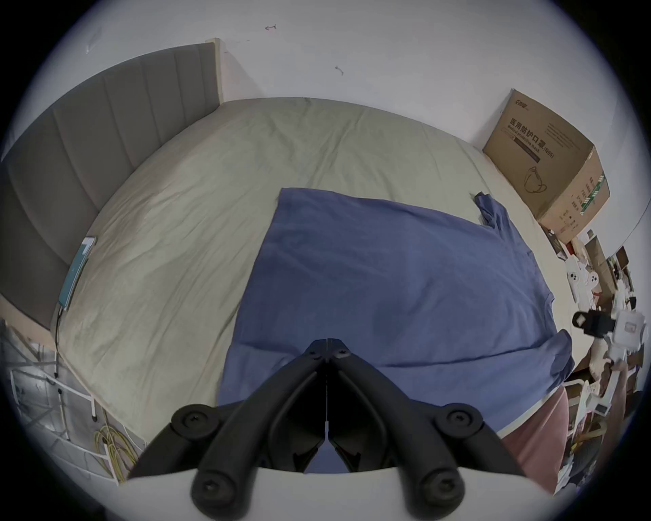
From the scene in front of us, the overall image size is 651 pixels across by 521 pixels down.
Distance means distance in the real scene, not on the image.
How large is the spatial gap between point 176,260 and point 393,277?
0.970 feet

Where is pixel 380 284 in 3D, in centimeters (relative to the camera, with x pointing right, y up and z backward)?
(6.8, -2.8, -23.1)

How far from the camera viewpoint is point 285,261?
23.3cm

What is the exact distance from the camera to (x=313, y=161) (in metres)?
0.36

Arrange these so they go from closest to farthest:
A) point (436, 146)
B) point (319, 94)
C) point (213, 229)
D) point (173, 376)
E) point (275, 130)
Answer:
point (173, 376), point (213, 229), point (275, 130), point (436, 146), point (319, 94)

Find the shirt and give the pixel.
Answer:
(387, 281)

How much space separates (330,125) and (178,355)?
0.65 meters

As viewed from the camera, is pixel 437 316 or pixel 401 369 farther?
pixel 437 316

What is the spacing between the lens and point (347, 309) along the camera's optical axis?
21.0 centimetres

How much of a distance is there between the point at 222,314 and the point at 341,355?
0.531 feet

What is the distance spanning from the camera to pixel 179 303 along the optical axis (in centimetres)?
18.7

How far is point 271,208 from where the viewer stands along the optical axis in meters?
0.28

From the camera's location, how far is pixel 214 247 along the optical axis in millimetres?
233

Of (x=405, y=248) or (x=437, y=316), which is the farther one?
(x=405, y=248)

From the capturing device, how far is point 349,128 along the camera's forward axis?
1.637 feet

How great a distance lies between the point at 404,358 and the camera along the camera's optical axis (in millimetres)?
187

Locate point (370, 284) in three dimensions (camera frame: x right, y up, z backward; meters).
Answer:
(0.055, -0.028, -0.229)

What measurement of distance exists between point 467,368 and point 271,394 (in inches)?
10.00

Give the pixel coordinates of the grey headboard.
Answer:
[105, 142]
